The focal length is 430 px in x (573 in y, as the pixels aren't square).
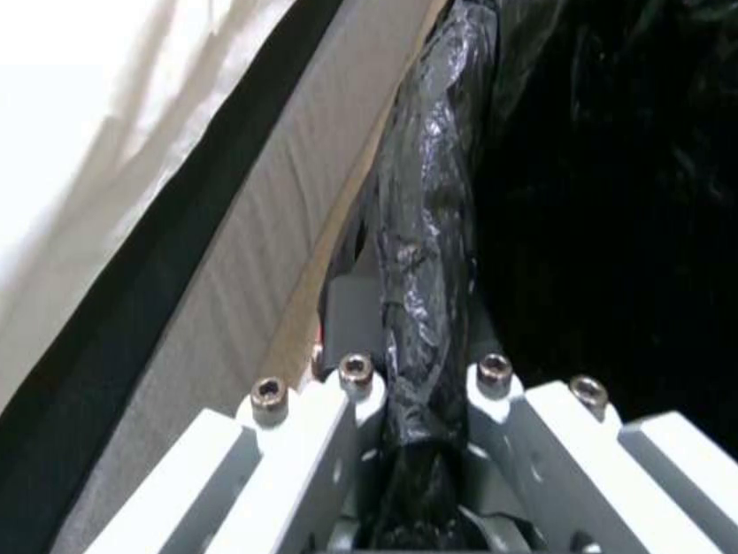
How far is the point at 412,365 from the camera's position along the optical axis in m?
0.090

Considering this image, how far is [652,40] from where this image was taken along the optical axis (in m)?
0.157

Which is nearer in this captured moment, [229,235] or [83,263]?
[83,263]

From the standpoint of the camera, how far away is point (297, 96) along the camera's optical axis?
573 millimetres

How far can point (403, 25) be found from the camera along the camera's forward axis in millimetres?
903

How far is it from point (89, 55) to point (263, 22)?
0.714ft

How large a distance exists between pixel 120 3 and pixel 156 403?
25.3 centimetres

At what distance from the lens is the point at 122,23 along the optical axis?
264 millimetres

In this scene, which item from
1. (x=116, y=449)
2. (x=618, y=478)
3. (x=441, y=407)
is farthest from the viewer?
(x=116, y=449)

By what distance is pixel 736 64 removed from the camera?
154mm

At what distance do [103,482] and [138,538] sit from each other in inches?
13.08

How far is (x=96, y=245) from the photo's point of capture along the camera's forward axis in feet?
0.899

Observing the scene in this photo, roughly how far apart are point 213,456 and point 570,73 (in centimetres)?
15.2

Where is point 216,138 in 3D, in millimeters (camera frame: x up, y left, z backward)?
(106, 156, -433)

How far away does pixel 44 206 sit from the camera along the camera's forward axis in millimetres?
224

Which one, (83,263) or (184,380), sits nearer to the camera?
(83,263)

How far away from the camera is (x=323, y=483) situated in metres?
0.076

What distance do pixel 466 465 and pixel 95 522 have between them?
1.133ft

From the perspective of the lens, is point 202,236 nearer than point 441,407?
No

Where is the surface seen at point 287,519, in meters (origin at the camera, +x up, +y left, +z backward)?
(-0.027, 0.012, -0.065)

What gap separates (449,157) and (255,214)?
0.447 meters

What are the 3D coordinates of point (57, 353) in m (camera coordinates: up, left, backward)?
(-0.040, 0.217, -0.293)

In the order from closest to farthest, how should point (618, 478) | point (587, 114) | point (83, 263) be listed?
point (618, 478) < point (587, 114) < point (83, 263)
